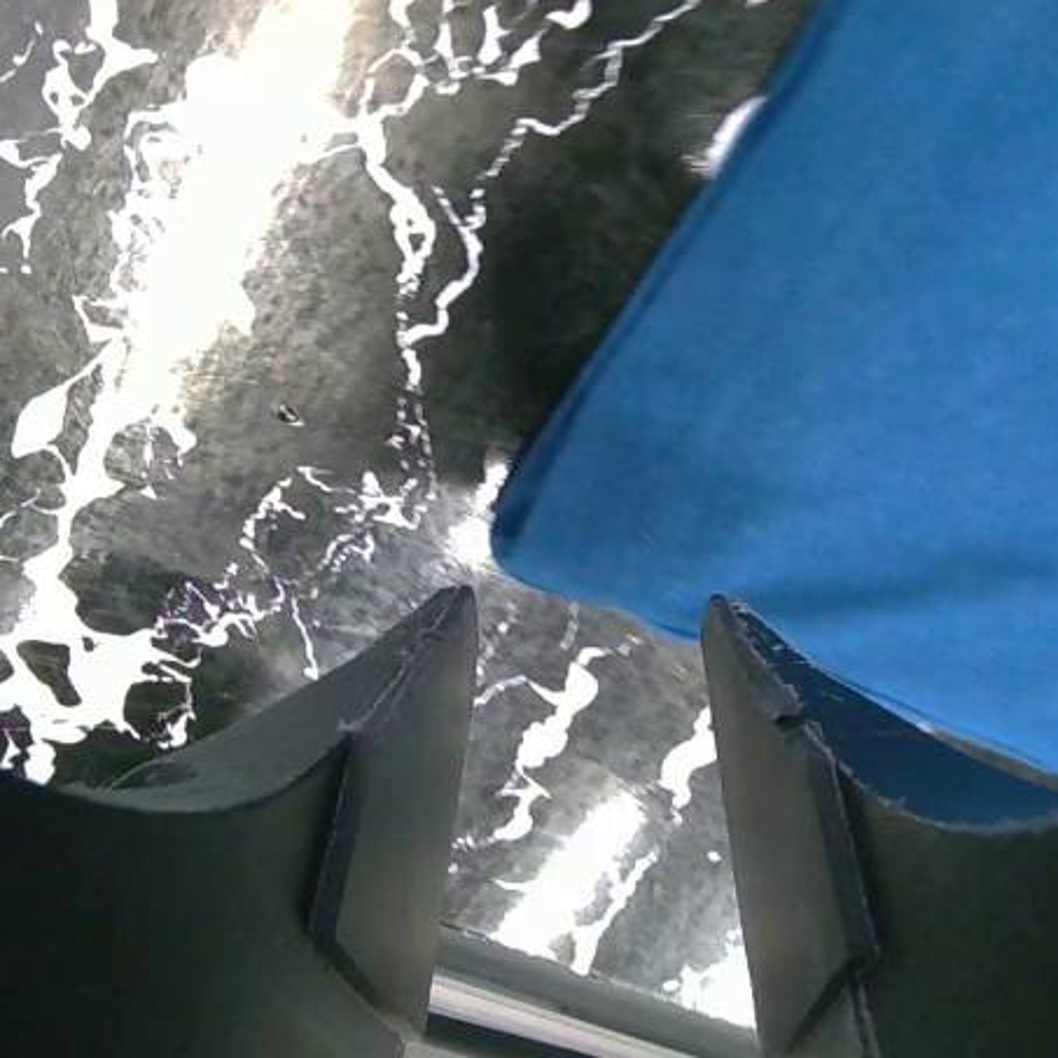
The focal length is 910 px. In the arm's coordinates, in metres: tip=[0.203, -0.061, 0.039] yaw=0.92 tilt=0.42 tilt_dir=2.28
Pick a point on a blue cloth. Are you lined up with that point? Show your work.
Blue cloth: pixel (968, 386)
Spot straight below the gripper: (578, 545)
Offset right in the picture ~ 0.071 m
Offset up in the picture ~ 0.030 m
Picture right, in the arm's axes = (cos(yaw), sin(yaw)) = (cos(0.92), sin(0.92)) = (0.606, 0.796)
Picture up, in the arm's axes = (-sin(yaw), cos(yaw)) = (-0.796, 0.606)
Move = offset right * picture right + offset up * picture up = 0.071 * (0.606, 0.796) + 0.030 * (-0.796, 0.606) = (0.019, 0.075) m
Target = tip + move = (0.203, -0.061) + (0.019, 0.075) = (0.222, 0.014) m
Length of the move = sqrt(0.019**2 + 0.075**2) = 0.077 m
Lined up (within 0.02 m)? 0.077 >= 0.02, so no
